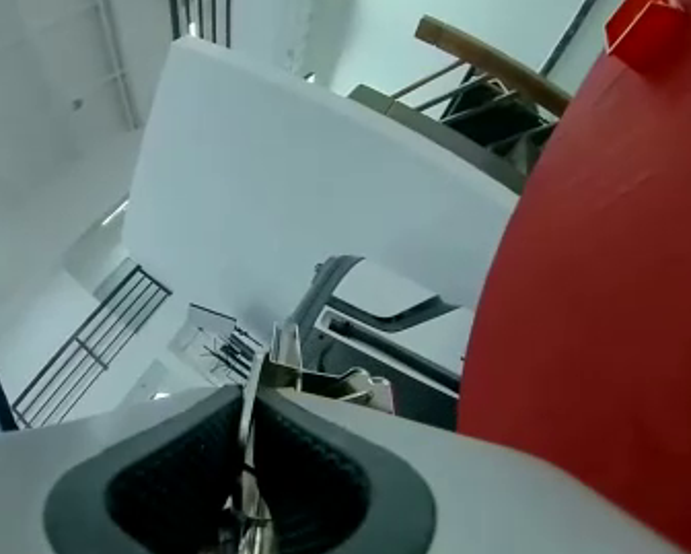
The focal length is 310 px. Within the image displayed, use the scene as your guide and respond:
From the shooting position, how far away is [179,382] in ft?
12.929

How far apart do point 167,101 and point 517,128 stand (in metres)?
2.387

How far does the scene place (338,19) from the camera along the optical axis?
114.65 inches

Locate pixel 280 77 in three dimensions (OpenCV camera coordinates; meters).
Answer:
(-0.196, -0.701, 0.944)

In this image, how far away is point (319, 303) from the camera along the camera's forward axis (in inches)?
35.31

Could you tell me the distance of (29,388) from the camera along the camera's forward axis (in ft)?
9.766

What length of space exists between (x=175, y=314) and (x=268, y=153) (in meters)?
3.881

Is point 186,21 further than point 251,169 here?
Yes

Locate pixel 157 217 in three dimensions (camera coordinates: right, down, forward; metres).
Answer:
(-1.568, -0.487, 2.252)

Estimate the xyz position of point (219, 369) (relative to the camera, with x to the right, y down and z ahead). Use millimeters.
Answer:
(-1784, 1411, 4256)

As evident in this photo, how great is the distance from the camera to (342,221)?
1333 mm

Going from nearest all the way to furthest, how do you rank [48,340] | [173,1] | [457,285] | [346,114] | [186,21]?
1. [346,114]
2. [457,285]
3. [173,1]
4. [186,21]
5. [48,340]

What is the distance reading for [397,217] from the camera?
1182 mm

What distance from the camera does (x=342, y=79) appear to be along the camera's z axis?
11.524 ft

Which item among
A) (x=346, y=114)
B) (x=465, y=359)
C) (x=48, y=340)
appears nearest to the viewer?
(x=465, y=359)

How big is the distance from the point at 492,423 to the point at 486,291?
0.996ft

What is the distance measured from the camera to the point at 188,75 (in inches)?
39.98

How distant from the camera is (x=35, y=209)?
361.7 centimetres

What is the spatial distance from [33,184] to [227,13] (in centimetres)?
462.2

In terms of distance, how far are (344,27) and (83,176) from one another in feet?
17.047

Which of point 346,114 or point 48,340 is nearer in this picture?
point 346,114

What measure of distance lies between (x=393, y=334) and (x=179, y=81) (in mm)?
1316

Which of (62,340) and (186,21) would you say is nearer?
(186,21)
